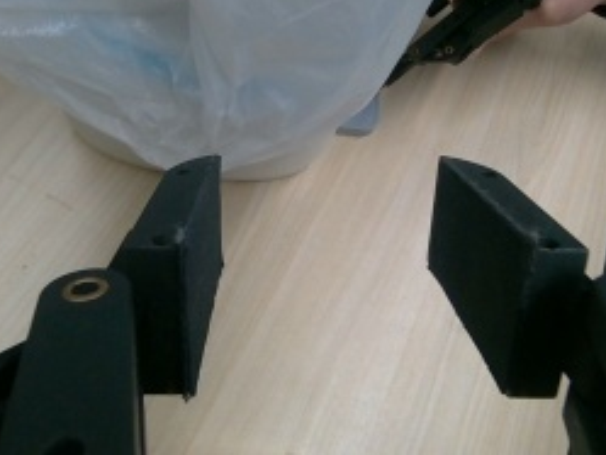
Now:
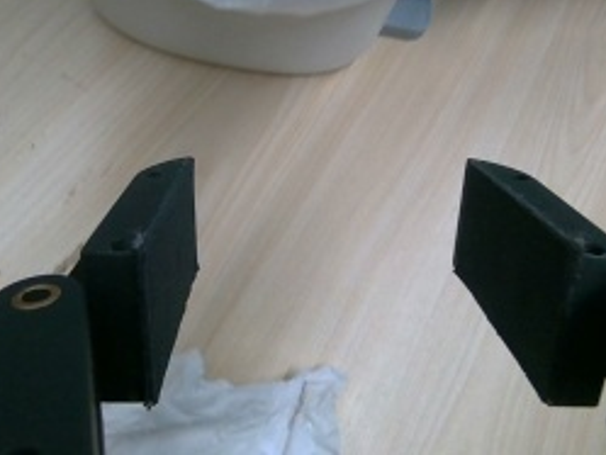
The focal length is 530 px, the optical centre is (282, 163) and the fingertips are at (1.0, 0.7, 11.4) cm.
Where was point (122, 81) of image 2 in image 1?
[103, 197]
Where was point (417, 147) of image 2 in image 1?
[371, 237]
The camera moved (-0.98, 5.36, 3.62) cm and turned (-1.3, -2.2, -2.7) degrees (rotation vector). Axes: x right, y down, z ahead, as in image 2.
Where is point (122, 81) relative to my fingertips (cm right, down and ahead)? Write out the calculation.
Same point in image 1: (103, 197)
Lens distortion: small
Corrected for the turn = (103, 197) rotated by (1.3, 2.2, 2.7) degrees = (124, 177)
Parallax in y = 177 - 81 = 96 px
Pixels from centre = 177 - 163 = 14 px
Depth = (focal length · move down - pixels from centre · move ahead) / parallax = (530 · 5.36 - 14 · 3.62) / 96 = (2840.8 - 50.68) / 96 = 2790.12 / 96 = 29.1 cm
Right of the camera = (x - centre x) · depth / focal length = (122 - 282) · 29.1 / 530 = -8.8 cm
Down from the camera = (y - centre y) · depth / focal length = (81 - 163) · 29.1 / 530 = -4.5 cm
From the fingertips = (right, down, depth) - fingertips = (-8.8, -4.5, 29.1) - (1.0, 0.7, 11.4) = (-9.8, -5.2, 17.7) cm
Is that point where the fingertips would close? no
